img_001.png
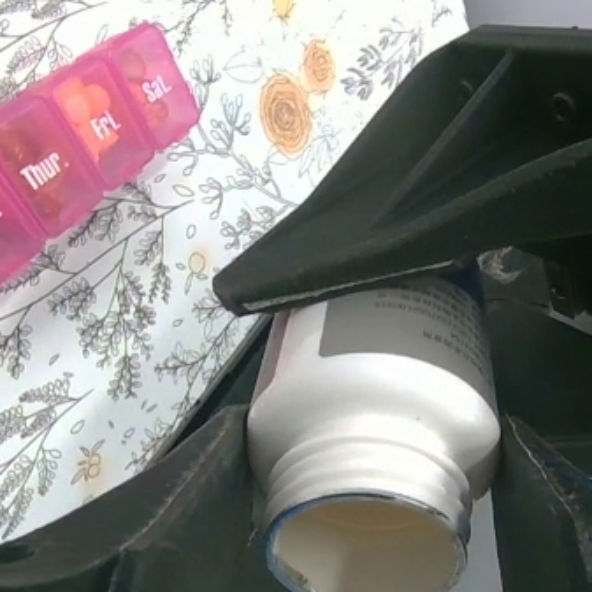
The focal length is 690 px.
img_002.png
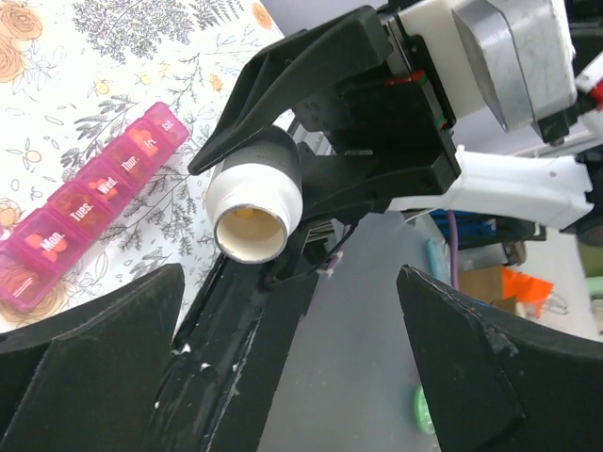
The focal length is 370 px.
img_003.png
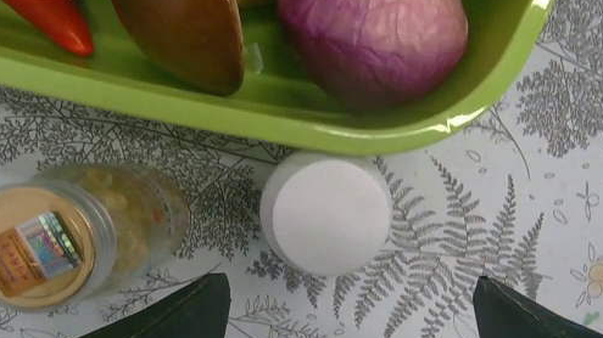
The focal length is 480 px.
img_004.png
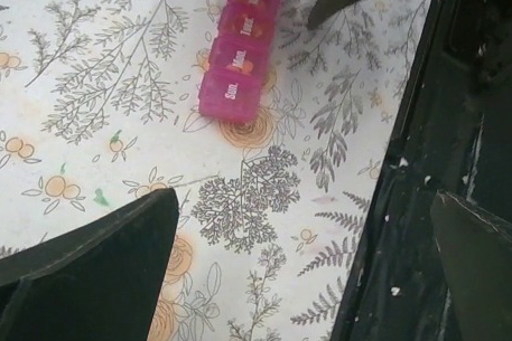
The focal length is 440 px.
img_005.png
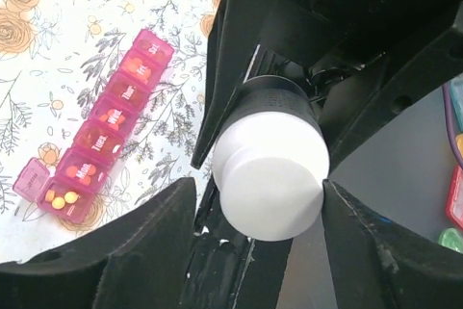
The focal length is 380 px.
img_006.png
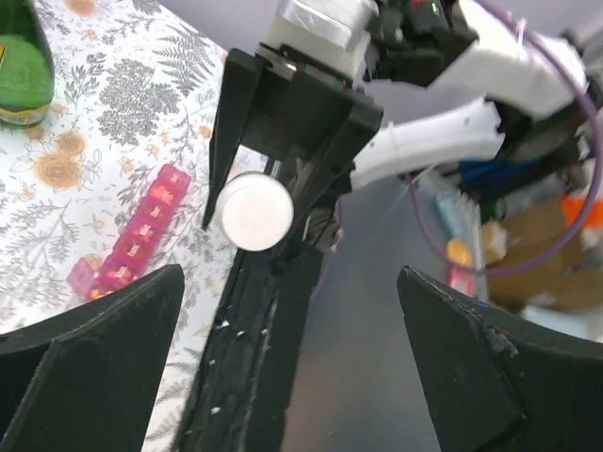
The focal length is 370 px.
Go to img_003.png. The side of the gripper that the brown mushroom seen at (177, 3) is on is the left.
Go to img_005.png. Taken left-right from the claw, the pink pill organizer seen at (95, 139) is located 14.7 centimetres to the left.
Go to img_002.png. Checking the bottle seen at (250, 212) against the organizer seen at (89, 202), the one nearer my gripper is the bottle.
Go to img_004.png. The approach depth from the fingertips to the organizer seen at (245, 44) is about 17.6 centimetres.
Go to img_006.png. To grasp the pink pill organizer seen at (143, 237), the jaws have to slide left.
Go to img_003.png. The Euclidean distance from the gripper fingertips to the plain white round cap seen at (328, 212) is 2.6 centimetres.
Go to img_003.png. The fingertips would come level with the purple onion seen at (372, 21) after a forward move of 7.4 centimetres.
